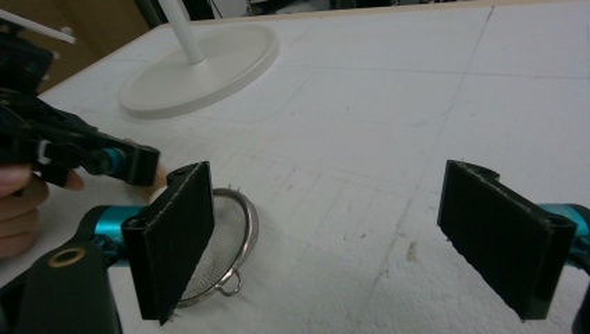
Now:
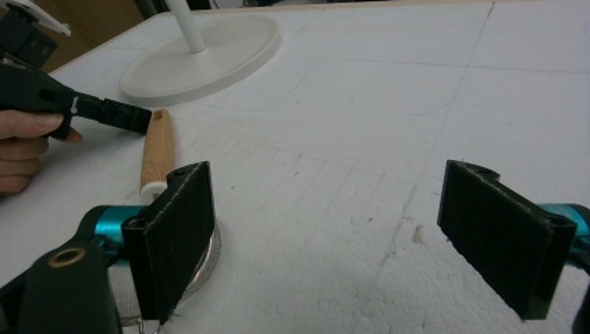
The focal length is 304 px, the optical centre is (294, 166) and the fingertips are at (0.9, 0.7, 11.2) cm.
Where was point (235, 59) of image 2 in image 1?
[233, 69]
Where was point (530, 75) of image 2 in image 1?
[530, 82]
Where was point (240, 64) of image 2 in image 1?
[237, 75]
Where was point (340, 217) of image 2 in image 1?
[332, 234]
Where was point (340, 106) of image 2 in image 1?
[335, 116]
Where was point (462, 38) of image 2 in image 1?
[460, 44]
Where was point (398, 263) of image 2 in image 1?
[391, 283]
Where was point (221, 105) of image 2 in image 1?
[218, 116]
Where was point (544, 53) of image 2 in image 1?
[544, 58]
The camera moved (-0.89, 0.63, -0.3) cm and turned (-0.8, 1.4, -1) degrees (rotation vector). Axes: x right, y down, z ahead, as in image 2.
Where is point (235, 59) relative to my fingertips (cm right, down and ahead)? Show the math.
Match in image 1: (233, 69)
Lens distortion: small
With the camera's turn undone = (233, 69) rotated by (0.8, -1.4, 1) degrees = (227, 63)
Parallax in x = 227 − 235 = -8 px, too small to triangulate
Depth by eye ≈ 33.2 cm
Right of the camera = (x − centre x) × depth ÷ focal length = (235 − 294) × 33.2 ÷ 304 = -6.4 cm
Down from the camera = (y − centre y) × depth ÷ focal length = (59 − 166) × 33.2 ÷ 304 = -11.7 cm
From the fingertips = (right, down, depth) − fingertips = (-6.4, -11.7, 33.2) − (0.9, 0.7, 11.2) = (-7.3, -12.4, 22.0) cm
Between the fingers? no
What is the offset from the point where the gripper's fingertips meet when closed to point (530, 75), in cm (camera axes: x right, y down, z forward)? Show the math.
Match in image 1: (530, 82)
Lens distortion: small
With the camera's turn undone = (530, 82) rotated by (0.8, -1.4, 1) degrees = (521, 83)
Parallax in x = 521 − 530 = -9 px, too small to triangulate
Depth by eye ≈ 21.4 cm
Right of the camera ≈ 16.8 cm
Down from the camera ≈ -6.5 cm
From the fingertips = (right, down, depth) − fingertips = (16.8, -6.5, 21.4) − (0.9, 0.7, 11.2) = (15.9, -7.2, 10.2) cm
Between the fingers? no
